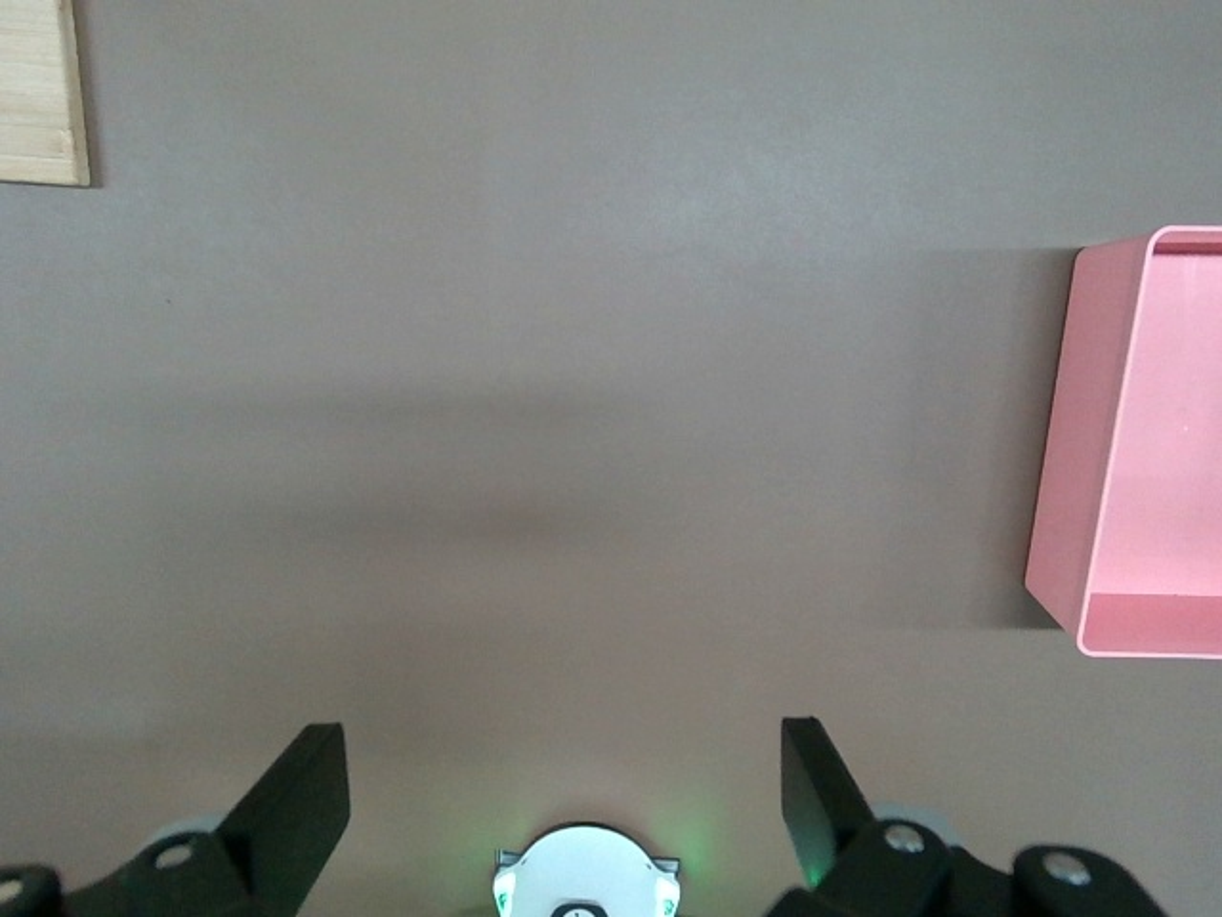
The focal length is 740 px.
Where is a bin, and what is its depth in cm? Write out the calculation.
Location: (1056, 459)
Endpoints: (1123, 241), (1123, 656)
Apparent size = 656 - 241 = 415 px
True size ~ 31.3 cm
Depth = focal length * true size / apparent size = 740 * 31.3 / 415 = 55.8 cm
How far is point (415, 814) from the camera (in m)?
0.74
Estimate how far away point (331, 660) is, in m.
0.70
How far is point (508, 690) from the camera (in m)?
0.70
